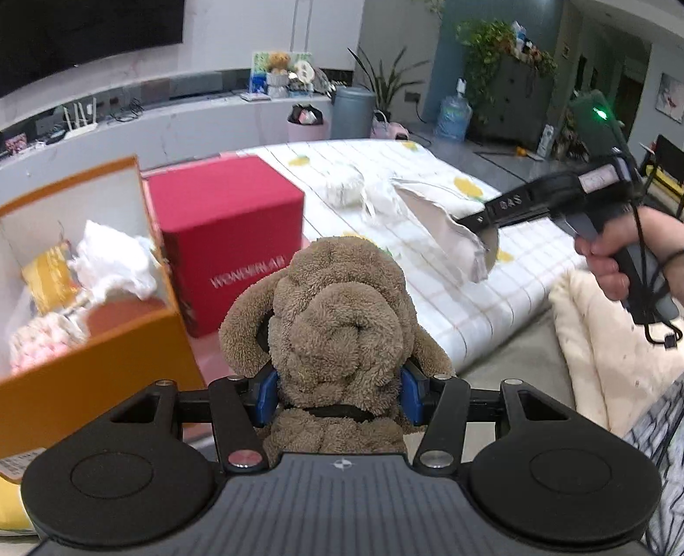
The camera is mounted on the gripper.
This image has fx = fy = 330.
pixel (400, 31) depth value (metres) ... 1.9
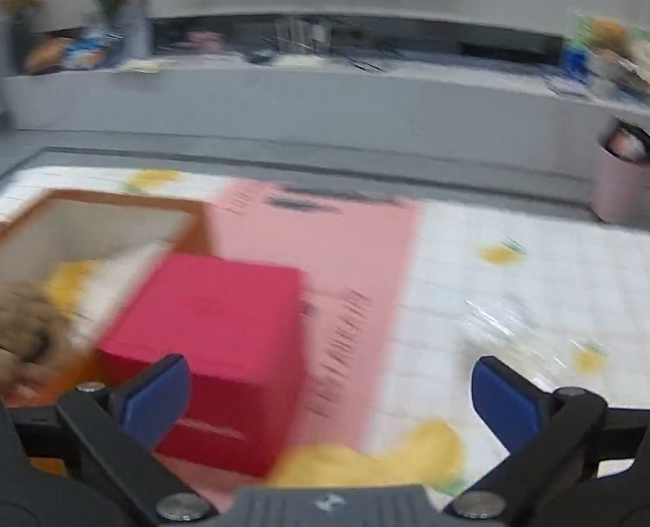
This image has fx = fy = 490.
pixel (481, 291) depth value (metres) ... 0.5
